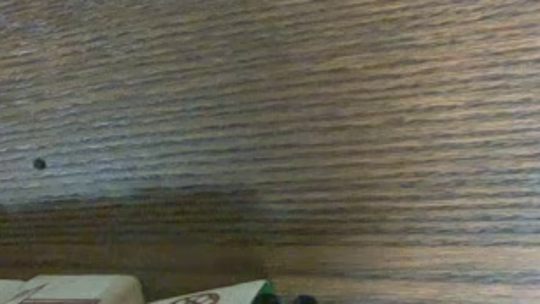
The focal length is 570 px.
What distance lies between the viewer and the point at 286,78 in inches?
4.25

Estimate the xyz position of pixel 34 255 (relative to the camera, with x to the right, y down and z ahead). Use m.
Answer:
(-0.056, 0.024, 0.137)

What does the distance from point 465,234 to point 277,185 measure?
0.036 m

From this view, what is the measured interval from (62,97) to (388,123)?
7.0 cm

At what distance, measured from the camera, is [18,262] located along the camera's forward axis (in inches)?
5.48

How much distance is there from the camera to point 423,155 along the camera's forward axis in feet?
0.339

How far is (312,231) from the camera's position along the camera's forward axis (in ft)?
0.373

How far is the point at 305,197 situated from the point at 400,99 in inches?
1.05

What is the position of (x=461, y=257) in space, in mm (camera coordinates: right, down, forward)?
(36, 19, 106)

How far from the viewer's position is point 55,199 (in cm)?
13.1

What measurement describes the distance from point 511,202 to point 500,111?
0.054 feet

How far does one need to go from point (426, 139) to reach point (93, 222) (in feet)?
0.246

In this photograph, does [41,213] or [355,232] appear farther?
[41,213]

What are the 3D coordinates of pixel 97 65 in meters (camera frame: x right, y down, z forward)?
(-0.036, -0.018, 0.120)

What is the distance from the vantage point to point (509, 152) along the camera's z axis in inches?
3.88

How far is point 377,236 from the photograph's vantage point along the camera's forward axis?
0.110 meters

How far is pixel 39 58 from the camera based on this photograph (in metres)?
0.124

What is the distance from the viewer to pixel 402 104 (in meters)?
0.102
